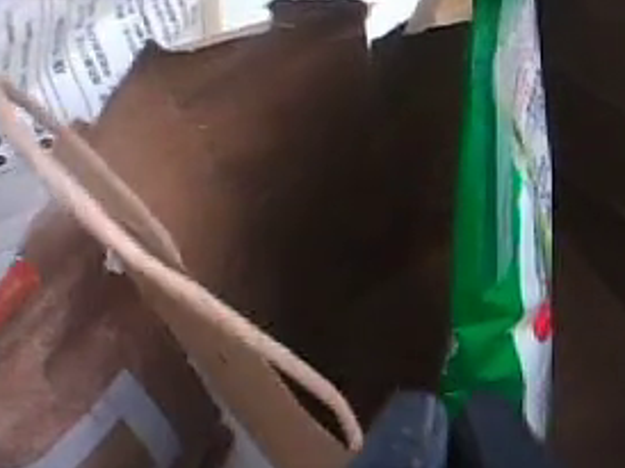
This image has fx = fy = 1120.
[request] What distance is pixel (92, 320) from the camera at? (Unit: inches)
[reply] 16.6 in
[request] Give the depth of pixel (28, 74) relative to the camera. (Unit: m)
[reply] 0.423 m
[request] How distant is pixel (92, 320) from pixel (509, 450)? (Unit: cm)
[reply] 33.7 cm
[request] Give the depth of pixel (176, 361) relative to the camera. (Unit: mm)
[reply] 465 mm
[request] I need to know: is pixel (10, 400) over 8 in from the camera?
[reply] Yes
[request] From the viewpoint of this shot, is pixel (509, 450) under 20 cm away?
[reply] Yes
